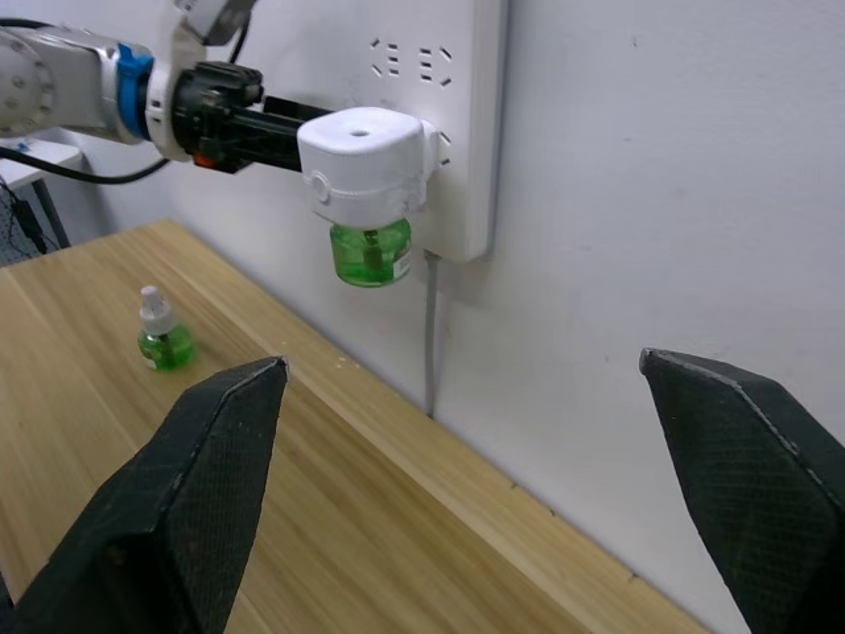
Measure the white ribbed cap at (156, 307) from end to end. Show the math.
Real size ~ 4.3 cm
Endpoints: (151, 287), (163, 334)
Size in pixels = sqrt((163 - 151)**2 + (334 - 287)**2) = 49 px
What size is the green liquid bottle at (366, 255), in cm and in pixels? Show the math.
Real size ~ 3.9 cm
Endpoints: (335, 258), (410, 252)
Size in pixels = sqrt((410 - 335)**2 + (258 - 252)**2) = 75 px
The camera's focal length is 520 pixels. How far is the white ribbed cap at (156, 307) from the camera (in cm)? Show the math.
Distance from the camera = focal length * real size / size in pixels = 520 * 4.3 / 49 = 45.6 cm
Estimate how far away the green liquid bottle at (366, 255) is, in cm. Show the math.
Distance from the camera = focal length * real size / size in pixels = 520 * 3.9 / 75 = 27.0 cm
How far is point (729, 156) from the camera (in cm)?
19.9
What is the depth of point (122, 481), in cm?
6.2
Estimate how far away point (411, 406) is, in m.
0.453
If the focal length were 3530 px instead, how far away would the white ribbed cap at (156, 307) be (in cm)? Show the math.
Distance from the camera = focal length * real size / size in pixels = 3530 * 4.3 / 49 = 309.8 cm
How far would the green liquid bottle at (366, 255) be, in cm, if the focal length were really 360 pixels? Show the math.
Distance from the camera = focal length * real size / size in pixels = 360 * 3.9 / 75 = 18.7 cm
